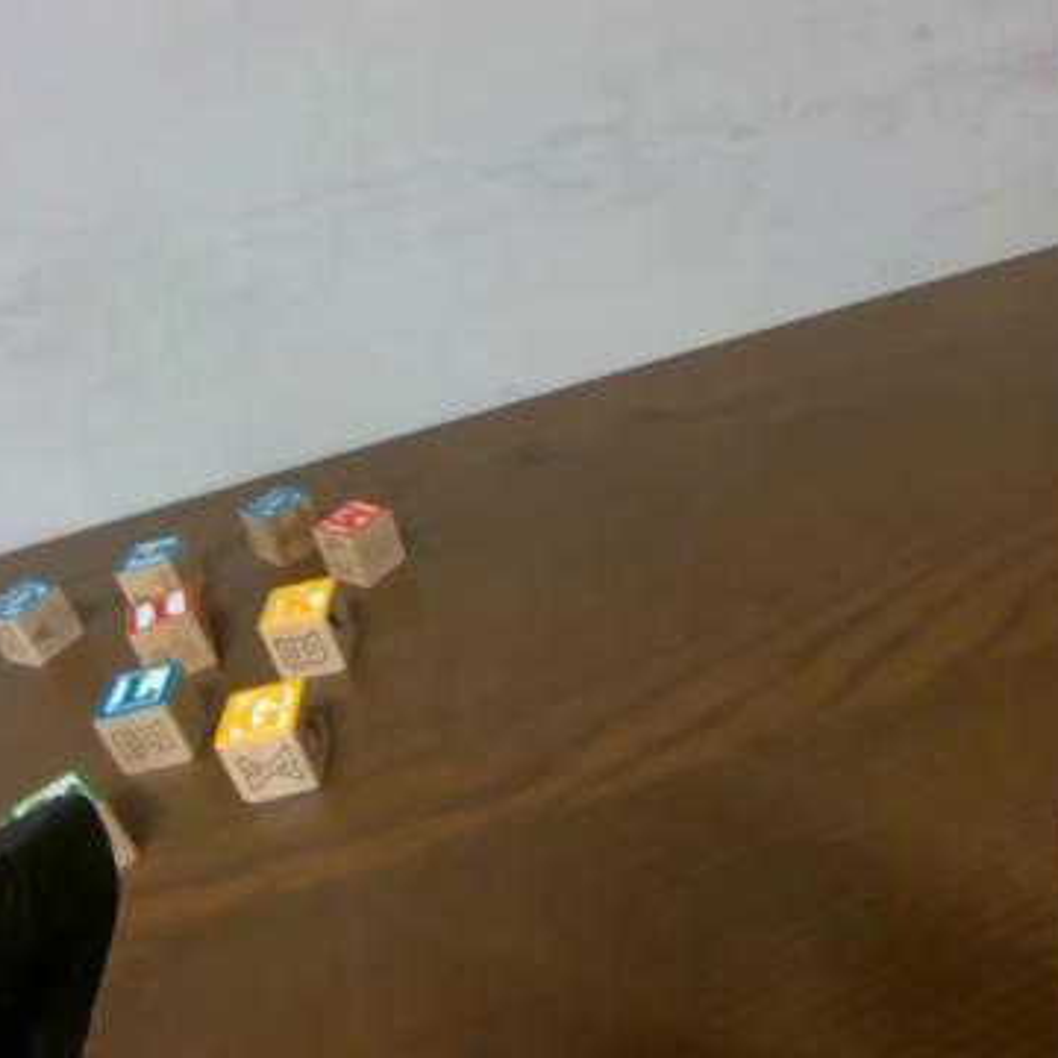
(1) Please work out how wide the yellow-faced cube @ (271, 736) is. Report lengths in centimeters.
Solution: 3.7 centimeters
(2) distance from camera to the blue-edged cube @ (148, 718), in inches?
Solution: 14.8 inches
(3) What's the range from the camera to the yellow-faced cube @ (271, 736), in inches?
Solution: 13.7 inches
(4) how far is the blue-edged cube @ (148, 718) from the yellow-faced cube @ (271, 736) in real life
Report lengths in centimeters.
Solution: 6.5 centimeters
